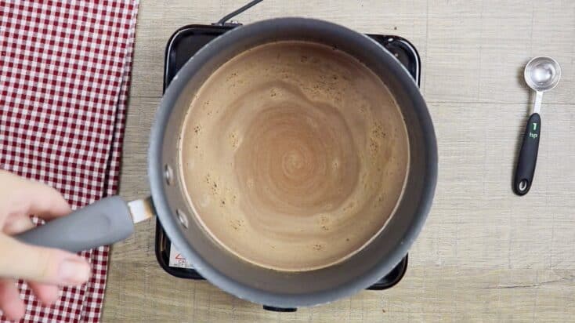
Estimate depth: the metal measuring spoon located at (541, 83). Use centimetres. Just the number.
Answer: 78.7
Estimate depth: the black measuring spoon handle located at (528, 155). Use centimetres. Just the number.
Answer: 78.4
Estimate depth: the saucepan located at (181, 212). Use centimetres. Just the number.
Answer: 67.5
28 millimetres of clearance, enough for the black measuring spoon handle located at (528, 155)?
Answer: yes
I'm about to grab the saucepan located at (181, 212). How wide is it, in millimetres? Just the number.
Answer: 210
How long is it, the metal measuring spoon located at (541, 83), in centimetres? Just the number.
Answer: 12.6
